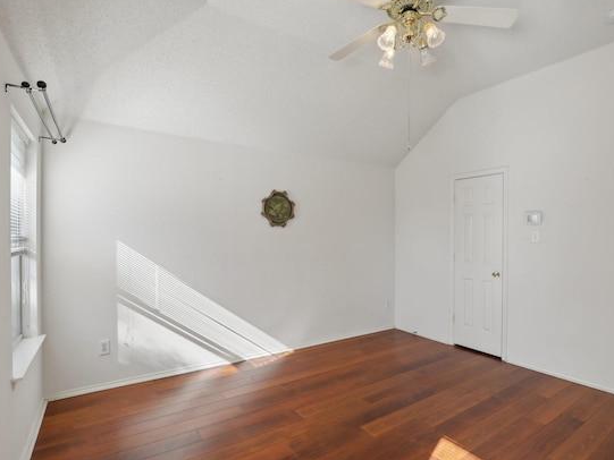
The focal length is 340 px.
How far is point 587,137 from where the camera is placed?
285cm

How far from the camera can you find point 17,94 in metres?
2.18

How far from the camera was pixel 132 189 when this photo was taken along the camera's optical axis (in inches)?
123

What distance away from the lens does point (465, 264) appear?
12.6 ft

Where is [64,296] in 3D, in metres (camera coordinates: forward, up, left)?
(2.85, -0.54, 1.95)

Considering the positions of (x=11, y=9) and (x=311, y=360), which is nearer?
(x=11, y=9)

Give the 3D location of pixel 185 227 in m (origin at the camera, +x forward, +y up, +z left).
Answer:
(3.33, 0.03, 1.16)

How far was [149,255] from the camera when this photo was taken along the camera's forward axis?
317cm

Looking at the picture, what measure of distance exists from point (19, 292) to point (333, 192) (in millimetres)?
3101

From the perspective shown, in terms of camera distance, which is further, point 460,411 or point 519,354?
point 519,354

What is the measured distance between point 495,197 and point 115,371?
13.3 ft

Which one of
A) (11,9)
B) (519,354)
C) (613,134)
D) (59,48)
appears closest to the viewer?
(11,9)

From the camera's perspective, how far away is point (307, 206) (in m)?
4.08

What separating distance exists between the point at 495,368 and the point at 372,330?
65.0 inches

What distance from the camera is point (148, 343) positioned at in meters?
3.17

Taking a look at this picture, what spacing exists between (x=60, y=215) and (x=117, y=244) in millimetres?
455

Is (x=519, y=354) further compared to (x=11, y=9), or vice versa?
(x=519, y=354)

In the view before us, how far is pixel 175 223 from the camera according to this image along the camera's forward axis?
329 cm

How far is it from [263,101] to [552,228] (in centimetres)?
298

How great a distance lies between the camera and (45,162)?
9.21 feet

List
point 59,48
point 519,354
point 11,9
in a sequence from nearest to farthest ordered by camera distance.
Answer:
point 11,9 < point 59,48 < point 519,354

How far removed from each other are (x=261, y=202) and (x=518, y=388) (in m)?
3.01

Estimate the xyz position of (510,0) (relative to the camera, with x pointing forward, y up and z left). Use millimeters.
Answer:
(2295, 1617, -1434)
